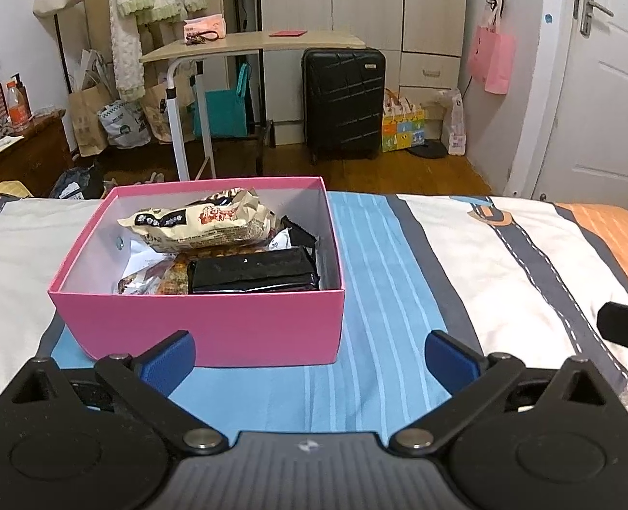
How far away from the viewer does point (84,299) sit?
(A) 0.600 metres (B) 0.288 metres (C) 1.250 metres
(B) 0.288 metres

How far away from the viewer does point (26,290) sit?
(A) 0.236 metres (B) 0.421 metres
(B) 0.421 metres

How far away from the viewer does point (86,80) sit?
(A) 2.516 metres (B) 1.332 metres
(B) 1.332 metres

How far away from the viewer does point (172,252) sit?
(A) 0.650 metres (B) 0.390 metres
(B) 0.390 metres

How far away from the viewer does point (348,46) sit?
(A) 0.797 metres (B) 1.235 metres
(A) 0.797 metres

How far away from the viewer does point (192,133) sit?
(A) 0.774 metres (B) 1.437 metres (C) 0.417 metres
(B) 1.437 metres

